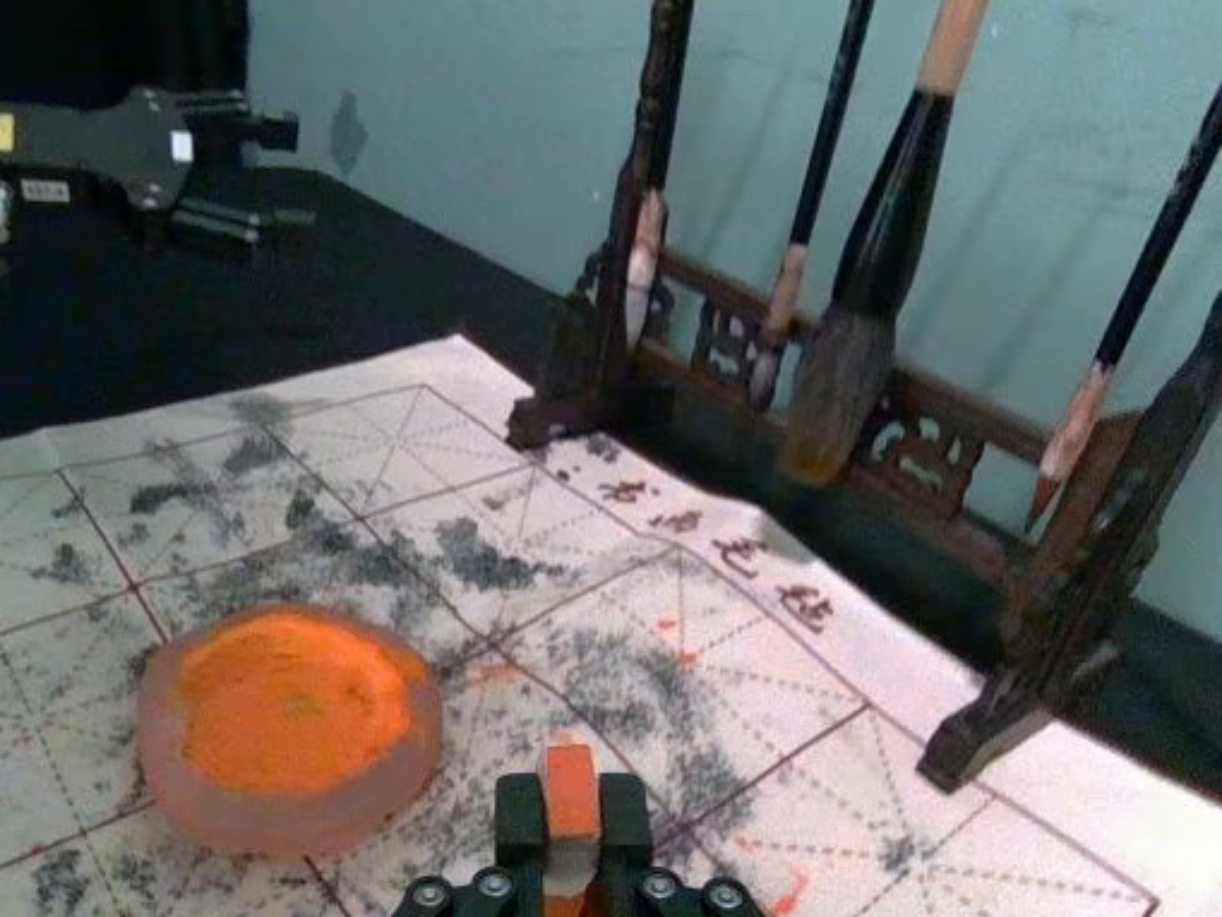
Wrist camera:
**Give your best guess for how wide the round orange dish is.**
0.091 m.

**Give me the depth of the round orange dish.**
0.290 m.

